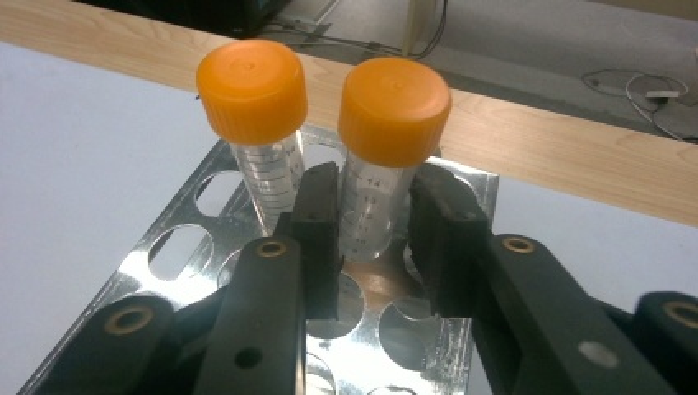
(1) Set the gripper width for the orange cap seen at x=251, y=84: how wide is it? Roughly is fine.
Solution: 0.02 m
